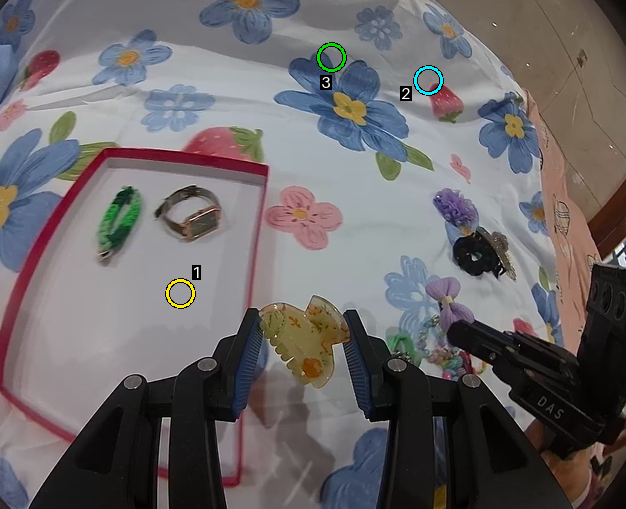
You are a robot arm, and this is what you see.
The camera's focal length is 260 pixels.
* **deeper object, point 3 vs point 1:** point 3
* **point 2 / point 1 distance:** 656 millimetres
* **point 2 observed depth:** 468 millimetres
